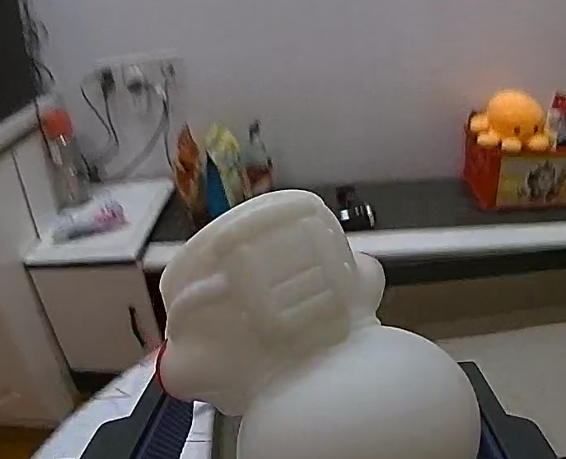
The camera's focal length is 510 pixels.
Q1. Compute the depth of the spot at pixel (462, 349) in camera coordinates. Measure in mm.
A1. about 343 millimeters

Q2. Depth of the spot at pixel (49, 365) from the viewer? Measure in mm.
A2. about 1170 millimeters

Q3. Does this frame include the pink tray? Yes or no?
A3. no

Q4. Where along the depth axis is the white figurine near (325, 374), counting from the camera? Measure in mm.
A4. about 80 millimeters

